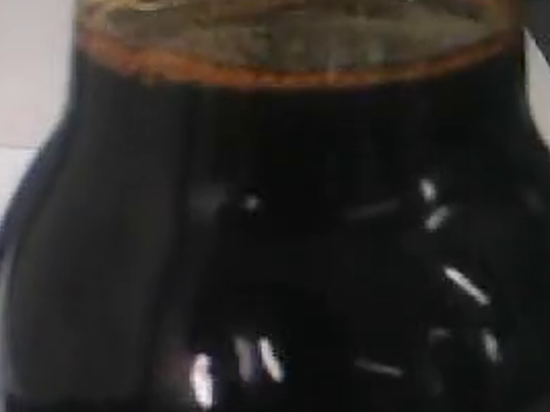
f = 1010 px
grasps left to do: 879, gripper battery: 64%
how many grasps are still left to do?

there are 879 grasps left to do.

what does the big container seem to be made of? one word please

glass

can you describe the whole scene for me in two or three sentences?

a rounded, shiny glass container fills most of the view, and it looks full of something very dark, almost black. there's an orange-brown line around the top of the dark part, and small white reflections are scattered over the lower half. a bit of pale background shows at the sides.

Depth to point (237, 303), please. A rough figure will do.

0.08 metres

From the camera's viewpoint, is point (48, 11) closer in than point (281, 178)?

no

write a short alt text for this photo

blurry close-up of a rounded glass container holding dark contents, with bright reflections on its surface.

